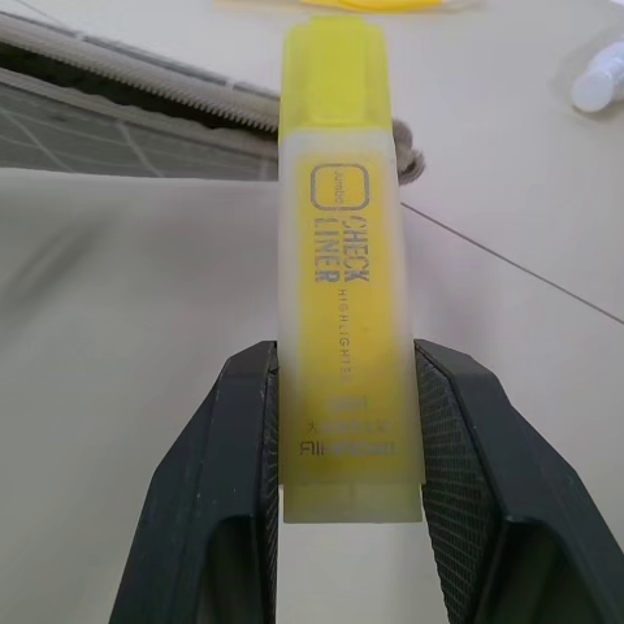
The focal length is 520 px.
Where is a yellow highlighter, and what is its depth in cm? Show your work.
Pixel: (346, 247)
Endpoints: (279, 271), (405, 269)
Apparent size = sqrt((405 - 279)^2 + (271 - 269)^2) = 126 px
Actual size: about 2.4 cm
Distance = focal length * actual size / apparent size = 520 * 2.4 / 126 = 9.9 cm
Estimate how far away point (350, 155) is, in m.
0.107
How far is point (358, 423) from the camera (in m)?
0.085
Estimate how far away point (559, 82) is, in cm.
36.9
